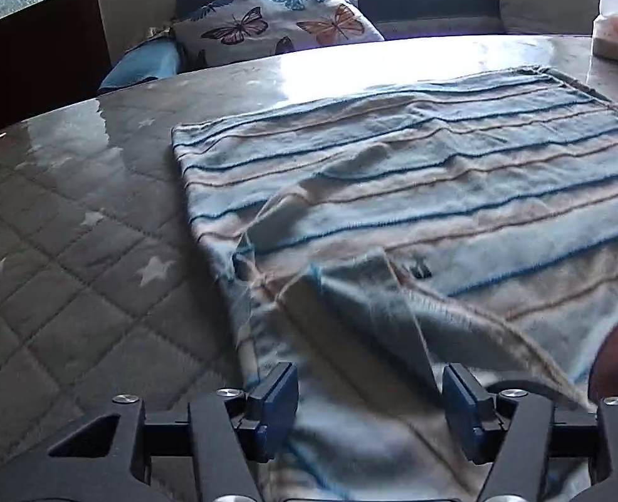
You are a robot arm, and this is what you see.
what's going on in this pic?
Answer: A two-fingered gripper is over a striped blue and peach cloth lying partly folded on a grey quilted surface with stars, with a butterfly-print cushion behind.
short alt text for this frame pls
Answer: Gripper over rumpled striped cloth
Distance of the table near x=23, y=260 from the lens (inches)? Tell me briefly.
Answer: Looks like 11.4 inches.
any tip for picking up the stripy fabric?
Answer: Pinch the raised fold gently
